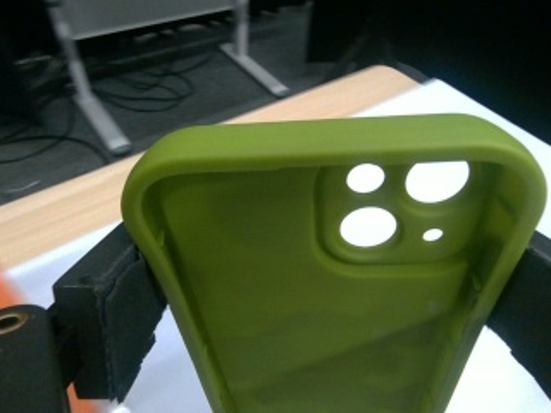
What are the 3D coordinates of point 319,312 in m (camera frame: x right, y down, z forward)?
(0.011, 0.026, 0.092)

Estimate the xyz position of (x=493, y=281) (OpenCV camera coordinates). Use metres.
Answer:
(0.044, 0.015, 0.075)

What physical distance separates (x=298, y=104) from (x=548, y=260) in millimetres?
484

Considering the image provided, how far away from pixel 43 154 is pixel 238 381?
1.47 m

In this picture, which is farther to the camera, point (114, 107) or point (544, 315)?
point (114, 107)

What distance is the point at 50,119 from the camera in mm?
1442

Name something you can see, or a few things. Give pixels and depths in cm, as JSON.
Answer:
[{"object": "green case", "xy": [326, 284], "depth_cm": 8.7}]

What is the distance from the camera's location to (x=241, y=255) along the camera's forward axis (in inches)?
3.22

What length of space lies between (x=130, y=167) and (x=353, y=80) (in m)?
0.36

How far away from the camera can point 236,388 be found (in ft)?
0.39

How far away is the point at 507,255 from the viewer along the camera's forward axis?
7.1 cm

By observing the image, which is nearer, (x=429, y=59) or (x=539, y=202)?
(x=539, y=202)

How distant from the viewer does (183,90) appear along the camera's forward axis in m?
1.63

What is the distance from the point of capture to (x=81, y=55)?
5.659ft

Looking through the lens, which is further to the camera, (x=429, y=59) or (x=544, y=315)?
(x=429, y=59)

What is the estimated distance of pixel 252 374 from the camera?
114 mm

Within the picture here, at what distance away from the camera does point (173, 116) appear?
151.3 cm

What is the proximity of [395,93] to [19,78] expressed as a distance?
110.3 cm
